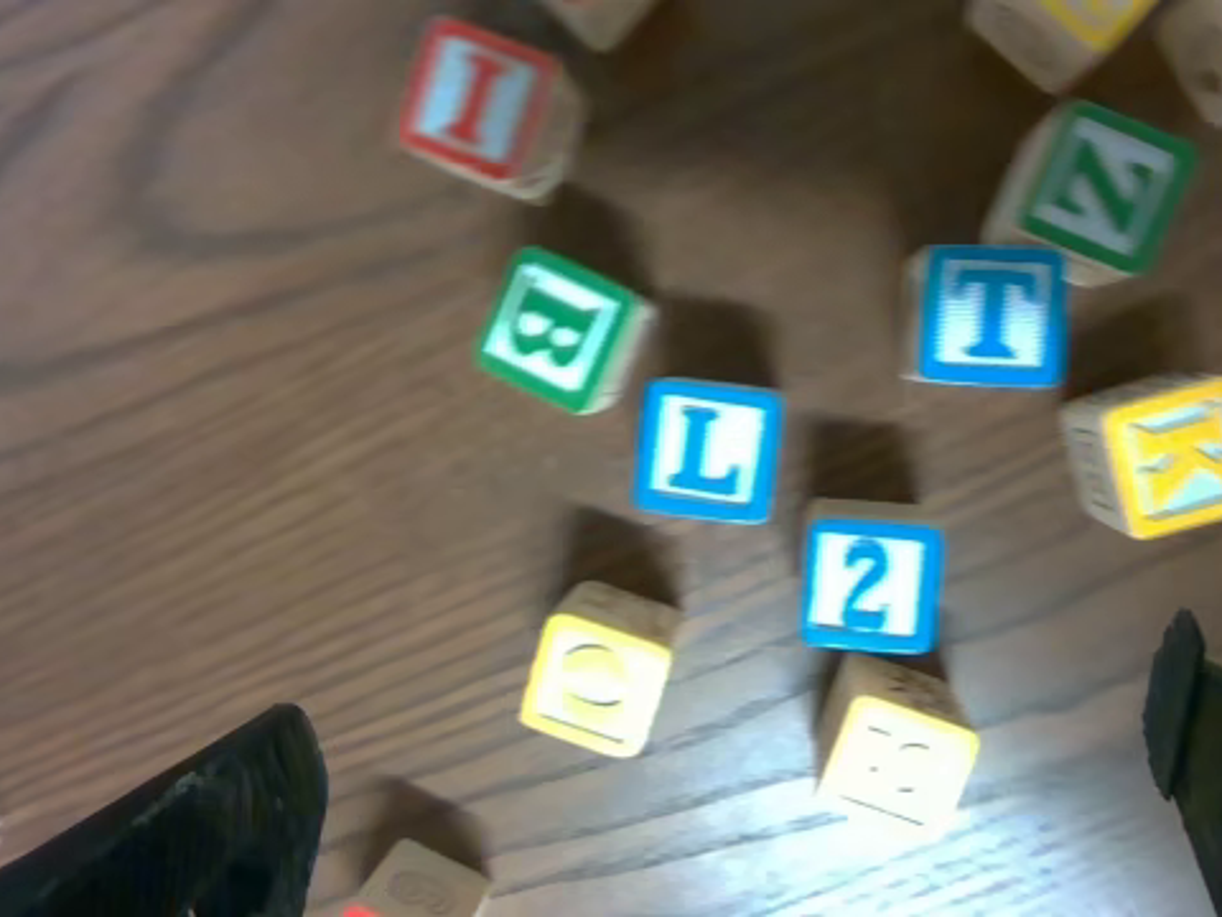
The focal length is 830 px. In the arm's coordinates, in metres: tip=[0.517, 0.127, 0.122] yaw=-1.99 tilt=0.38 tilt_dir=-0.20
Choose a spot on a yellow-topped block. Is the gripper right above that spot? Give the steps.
Yellow-topped block: pixel (599, 676)
Where the gripper would land: (760, 559)
Error right in the picture ~ -0.036 m
Error up in the picture ~ -0.023 m
Picture right, in the arm's axes = (cos(yaw), sin(yaw)) = (cos(-1.99), sin(-1.99)) = (-0.407, -0.913)
Picture up, in the arm's axes = (-sin(yaw), cos(yaw)) = (0.913, -0.407)
Move = error right * picture right + error up * picture up = -0.036 * (-0.407, -0.913) + (-0.023) * (0.913, -0.407) = (-0.006, 0.042) m
Goal = tip + move = (0.517, 0.127) + (-0.006, 0.042) = (0.511, 0.169) m
Length of the move = sqrt((-0.006)**2 + 0.042**2) = 0.042 m
Lined up (within 0.02 m)? 0.042 >= 0.02, so no
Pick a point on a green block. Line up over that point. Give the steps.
Green block: pixel (563, 332)
Where the gripper would land: (760, 559)
Error right in the picture ~ -0.043 m
Error up in the picture ~ 0.057 m
Picture right, in the arm's axes = (cos(yaw), sin(yaw)) = (cos(-1.99), sin(-1.99)) = (-0.407, -0.913)
Picture up, in the arm's axes = (-sin(yaw), cos(yaw)) = (0.913, -0.407)
Move = error right * picture right + error up * picture up = -0.043 * (-0.407, -0.913) + 0.057 * (0.913, -0.407) = (0.070, 0.016) m
Goal = tip + move = (0.517, 0.127) + (0.070, 0.016) = (0.587, 0.143) m
Length of the move = sqrt(0.070**2 + 0.016**2) = 0.072 m
Lined up already (within 0.02 m)? 0.072 >= 0.02, so no
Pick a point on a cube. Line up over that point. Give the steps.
Cube: pixel (1095, 182)
Where the gripper would land: (760, 559)
Error right in the picture ~ 0.072 m
Error up in the picture ~ 0.088 m
Picture right, in the arm's axes = (cos(yaw), sin(yaw)) = (cos(-1.99), sin(-1.99)) = (-0.407, -0.913)
Picture up, in the arm's axes = (-sin(yaw), cos(yaw)) = (0.913, -0.407)
Move = error right * picture right + error up * picture up = 0.072 * (-0.407, -0.913) + 0.088 * (0.913, -0.407) = (0.051, -0.102) m
Goal = tip + move = (0.517, 0.127) + (0.051, -0.102) = (0.568, 0.025) m
Length of the move = sqrt(0.051**2 + (-0.102)**2) = 0.114 m
Lined up already (within 0.02 m)? 0.114 >= 0.02, so no
